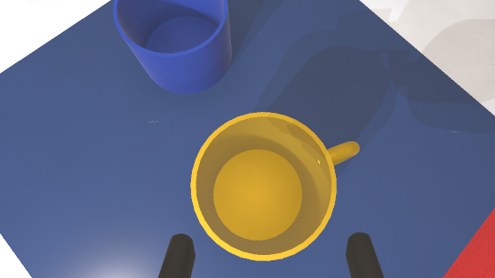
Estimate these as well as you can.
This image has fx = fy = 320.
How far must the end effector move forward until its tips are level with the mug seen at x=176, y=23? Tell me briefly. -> Roughly 254 millimeters ahead of the tips.
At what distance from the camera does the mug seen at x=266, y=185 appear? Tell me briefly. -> Around 291 millimeters.
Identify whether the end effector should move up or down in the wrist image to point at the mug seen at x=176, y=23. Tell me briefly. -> Should be up.
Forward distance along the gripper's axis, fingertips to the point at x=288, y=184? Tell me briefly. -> 138 millimeters in the pointing direction.
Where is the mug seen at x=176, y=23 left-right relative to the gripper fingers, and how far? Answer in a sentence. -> My estimate is 98 millimeters left.
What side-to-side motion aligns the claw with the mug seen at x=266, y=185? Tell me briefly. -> Maybe 2 millimeters left.
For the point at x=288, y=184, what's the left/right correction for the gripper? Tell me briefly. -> Just about 18 millimeters right.
